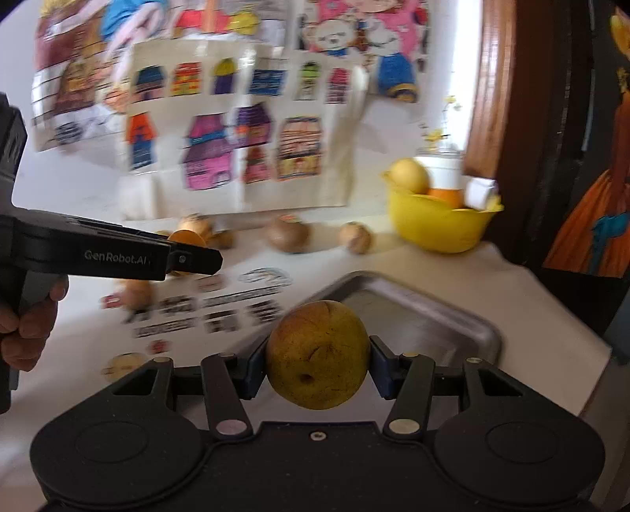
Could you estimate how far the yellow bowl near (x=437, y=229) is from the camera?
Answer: roughly 40.3cm
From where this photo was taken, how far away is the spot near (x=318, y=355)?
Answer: roughly 10.5cm
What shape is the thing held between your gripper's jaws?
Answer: Round, like a ball
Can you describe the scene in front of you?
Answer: A table with a pale covering holds a metal tray, several roundish items and a yellow bowl with things in it. Colorful pictures, including a sheet of little houses, hang on the wall behind it. At the left, a hand holds a black device.
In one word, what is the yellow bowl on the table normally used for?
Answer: Holding
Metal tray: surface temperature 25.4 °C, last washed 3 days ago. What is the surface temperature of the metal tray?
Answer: The metal tray's surface temperature is 25.4 °C.
